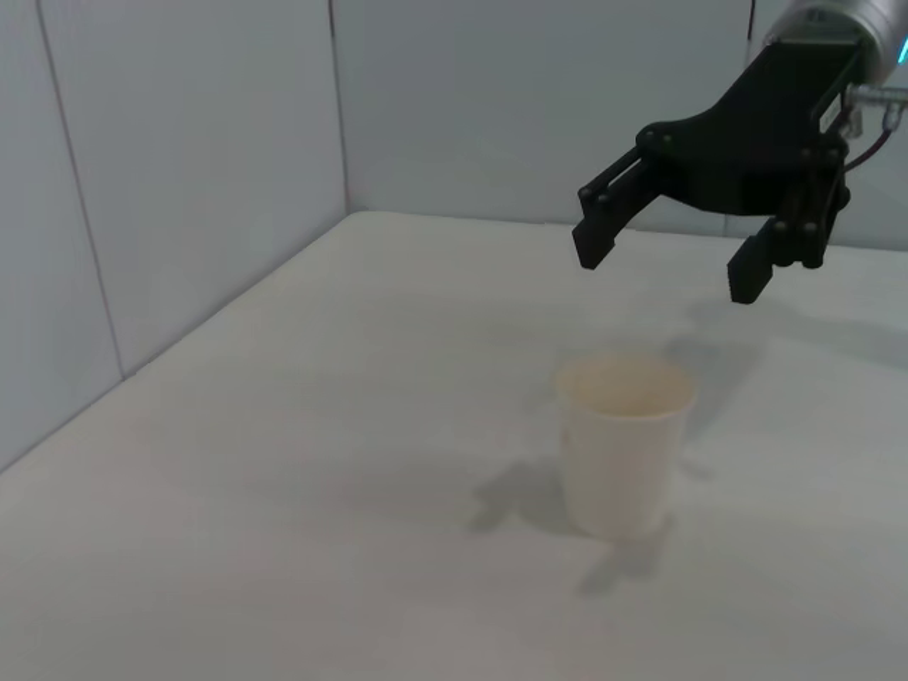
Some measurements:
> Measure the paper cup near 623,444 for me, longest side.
0.099 m.
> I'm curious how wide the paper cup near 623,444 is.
0.060 m.
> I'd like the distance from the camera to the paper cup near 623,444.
0.421 m.
